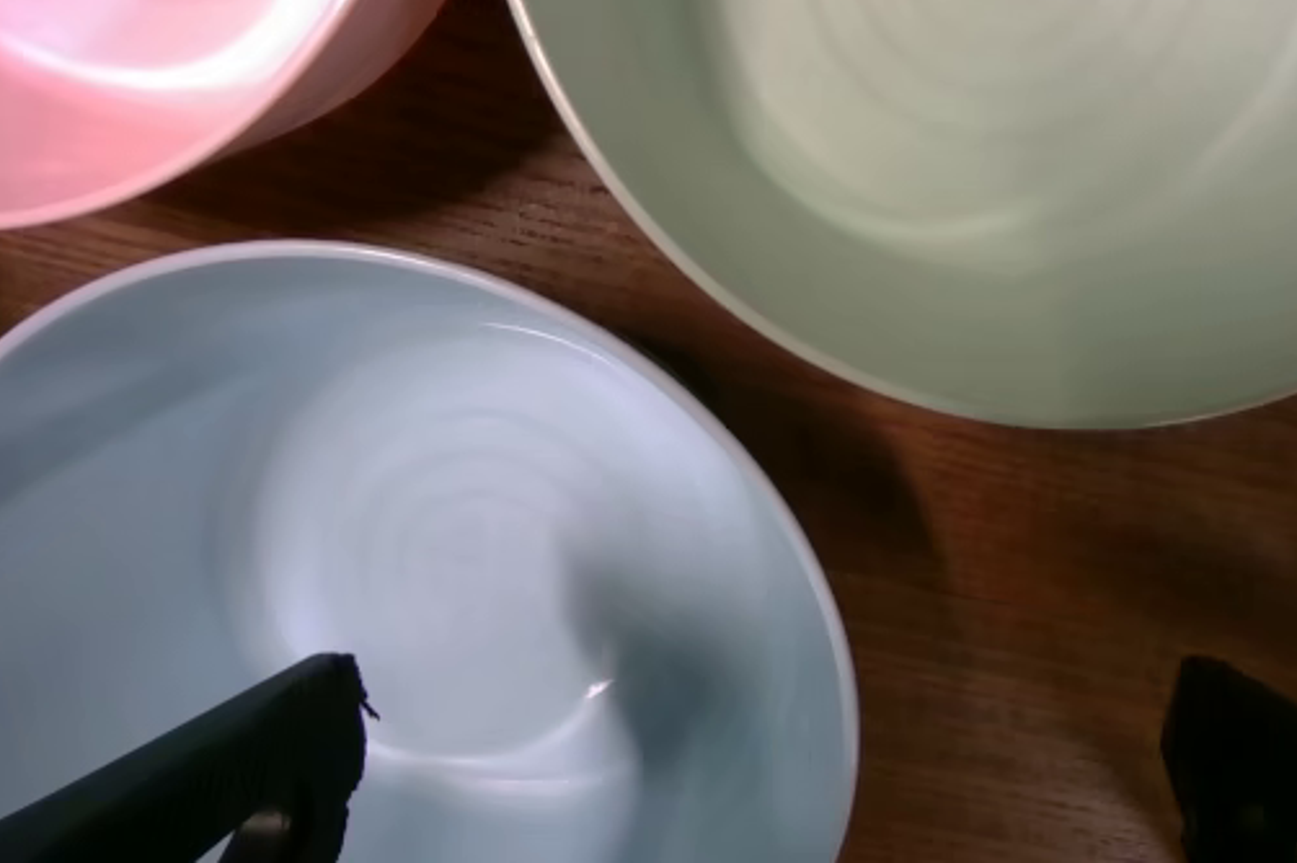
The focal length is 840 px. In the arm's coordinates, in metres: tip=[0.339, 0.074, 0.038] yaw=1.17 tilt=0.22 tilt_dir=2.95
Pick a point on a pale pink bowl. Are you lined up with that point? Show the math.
Pale pink bowl: at (143, 47)
Spot straight below the gripper: (768, 618)
Gap right in the picture: about -0.098 m
Gap up in the picture: about 0.077 m
Picture right, in the arm's axes = (cos(yaw), sin(yaw)) = (cos(1.17), sin(1.17)) = (0.390, 0.921)
Picture up, in the arm's axes = (-sin(yaw), cos(yaw)) = (-0.921, 0.390)
Move = gap right * picture right + gap up * picture up = -0.098 * (0.390, 0.921) + 0.077 * (-0.921, 0.390) = (-0.109, -0.060) m
Target = tip + move = (0.339, 0.074) + (-0.109, -0.060) = (0.230, 0.014) m
Distance to move = sqrt((-0.109)^2 + (-0.060)^2) = 0.124 m
Lined up (within 0.02 m)? 0.124 >= 0.02, so no
